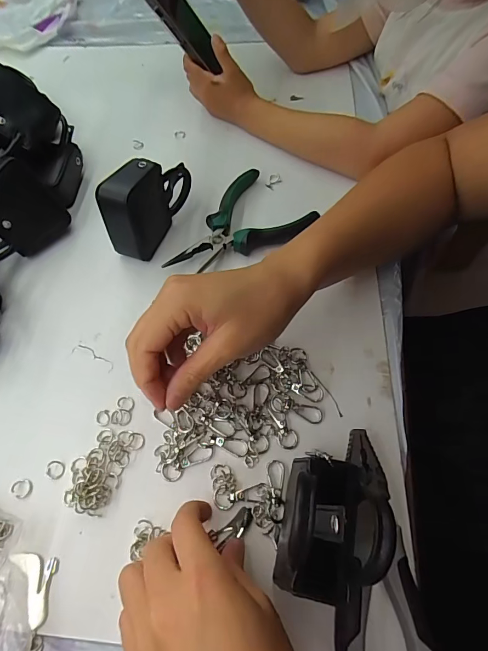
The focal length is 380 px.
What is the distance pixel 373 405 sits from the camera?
300 millimetres

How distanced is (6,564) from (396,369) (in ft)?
1.033

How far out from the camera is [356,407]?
0.301 meters

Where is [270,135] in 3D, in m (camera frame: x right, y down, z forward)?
(0.029, -0.215, 0.427)

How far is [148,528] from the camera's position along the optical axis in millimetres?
259

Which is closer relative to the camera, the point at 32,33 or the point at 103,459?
the point at 103,459

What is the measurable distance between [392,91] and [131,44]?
399 millimetres

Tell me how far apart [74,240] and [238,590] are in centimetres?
33.9

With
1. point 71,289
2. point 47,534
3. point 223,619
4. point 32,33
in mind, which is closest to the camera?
point 223,619

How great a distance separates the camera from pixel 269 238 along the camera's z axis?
36.6cm

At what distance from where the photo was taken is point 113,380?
311 millimetres

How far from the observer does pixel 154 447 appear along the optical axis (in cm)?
28.5

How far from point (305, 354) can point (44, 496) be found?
22.6 cm

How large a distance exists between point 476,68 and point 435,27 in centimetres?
9.7

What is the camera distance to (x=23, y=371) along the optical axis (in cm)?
31.5

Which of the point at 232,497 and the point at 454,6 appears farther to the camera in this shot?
the point at 454,6

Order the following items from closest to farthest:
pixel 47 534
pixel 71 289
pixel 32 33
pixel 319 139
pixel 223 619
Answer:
pixel 223 619 → pixel 47 534 → pixel 71 289 → pixel 319 139 → pixel 32 33

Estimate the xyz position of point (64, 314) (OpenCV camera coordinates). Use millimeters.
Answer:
(-168, -10, 343)

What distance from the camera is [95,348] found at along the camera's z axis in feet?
1.063

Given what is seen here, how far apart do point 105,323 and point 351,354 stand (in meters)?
0.218

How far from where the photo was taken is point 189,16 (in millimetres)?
443

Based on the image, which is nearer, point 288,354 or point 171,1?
point 288,354

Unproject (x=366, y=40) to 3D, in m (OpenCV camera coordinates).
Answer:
(0.160, -0.374, 0.499)
